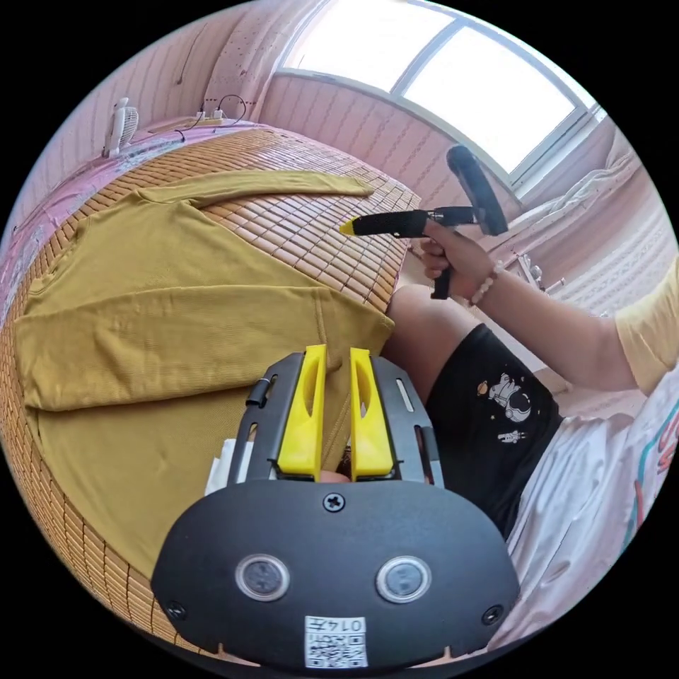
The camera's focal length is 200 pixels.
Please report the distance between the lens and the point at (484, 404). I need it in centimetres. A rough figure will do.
25 centimetres

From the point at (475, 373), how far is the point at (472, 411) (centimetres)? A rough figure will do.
6 centimetres

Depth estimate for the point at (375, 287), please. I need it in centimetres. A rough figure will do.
38 centimetres

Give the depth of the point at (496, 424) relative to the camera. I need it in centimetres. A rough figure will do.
23 centimetres

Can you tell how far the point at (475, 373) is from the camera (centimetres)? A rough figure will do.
27 centimetres

